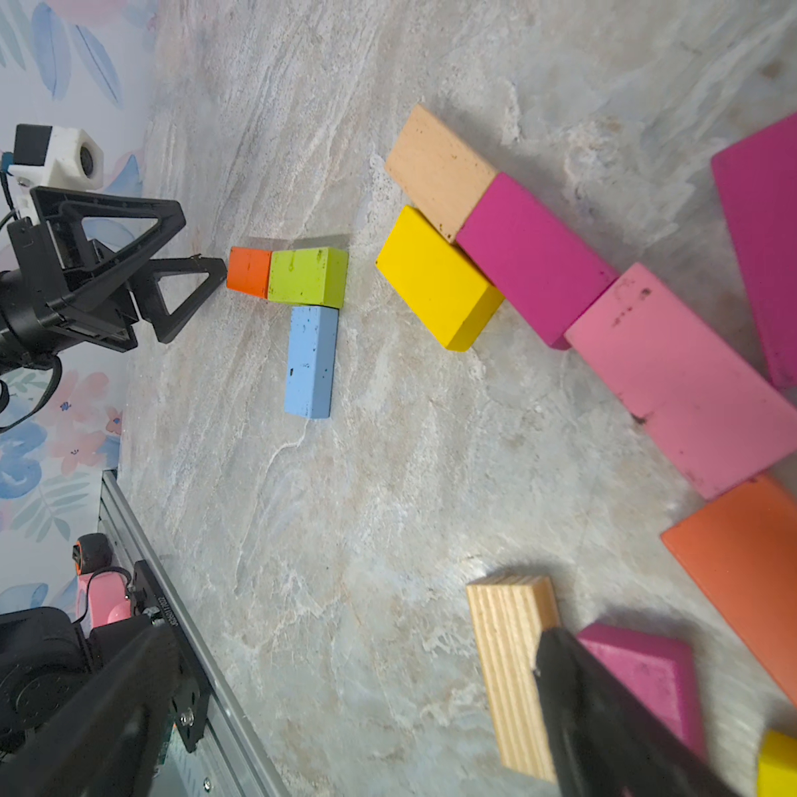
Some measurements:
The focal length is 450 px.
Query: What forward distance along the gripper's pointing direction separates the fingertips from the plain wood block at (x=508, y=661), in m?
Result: Approximately 0.045 m.
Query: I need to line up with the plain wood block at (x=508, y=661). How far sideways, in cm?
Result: Right 5.3 cm.
